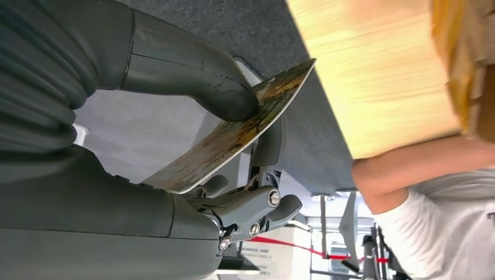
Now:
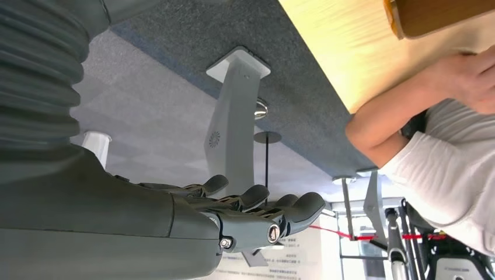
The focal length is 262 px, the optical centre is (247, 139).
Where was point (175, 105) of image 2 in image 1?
[162, 106]
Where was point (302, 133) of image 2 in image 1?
[288, 149]
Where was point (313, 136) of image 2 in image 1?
[298, 153]
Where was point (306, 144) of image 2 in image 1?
[290, 159]
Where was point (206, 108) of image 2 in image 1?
[194, 114]
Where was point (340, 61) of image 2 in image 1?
[357, 112]
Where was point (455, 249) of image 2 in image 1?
out of view
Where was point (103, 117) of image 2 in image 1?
[82, 109]
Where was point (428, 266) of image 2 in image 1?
out of view
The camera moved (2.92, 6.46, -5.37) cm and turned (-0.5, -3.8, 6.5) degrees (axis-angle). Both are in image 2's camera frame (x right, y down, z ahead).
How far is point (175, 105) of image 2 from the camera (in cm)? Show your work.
Same point in image 1: (162, 106)
Lens distortion: small
With the camera's turn undone = (162, 106) rotated by (0.5, 3.8, -6.5) degrees = (177, 113)
Disparity in y = 113 − 105 = 8 px, too small to triangulate
Depth ≈ 188.8 cm
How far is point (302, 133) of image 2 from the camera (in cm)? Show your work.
Same point in image 1: (288, 149)
Lens distortion: small
With the camera's turn undone = (288, 149) rotated by (0.5, 3.8, -6.5) degrees = (307, 141)
Disparity in y = 141 − 133 = 8 px, too small to triangulate
Depth ≈ 223.8 cm
